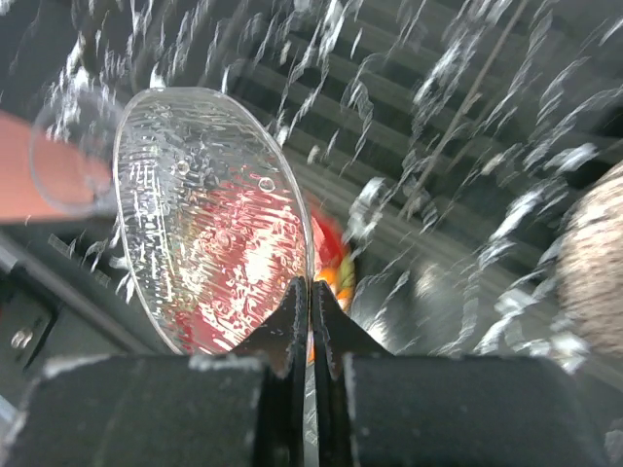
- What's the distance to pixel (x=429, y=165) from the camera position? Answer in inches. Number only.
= 11.5
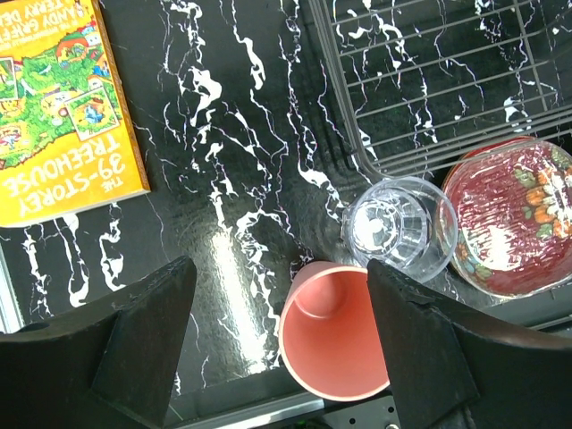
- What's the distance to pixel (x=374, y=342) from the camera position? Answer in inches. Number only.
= 10.0
